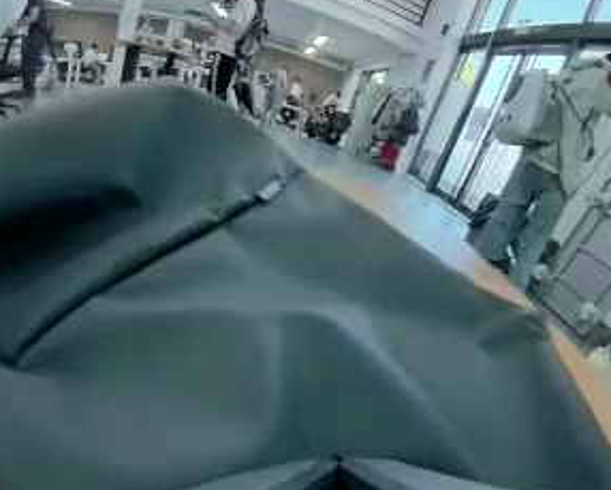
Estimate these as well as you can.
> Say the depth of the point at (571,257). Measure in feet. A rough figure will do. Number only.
7
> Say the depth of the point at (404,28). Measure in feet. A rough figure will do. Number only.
17
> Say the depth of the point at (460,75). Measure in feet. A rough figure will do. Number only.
15
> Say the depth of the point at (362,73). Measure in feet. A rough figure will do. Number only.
19
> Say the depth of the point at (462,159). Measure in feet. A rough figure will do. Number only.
14
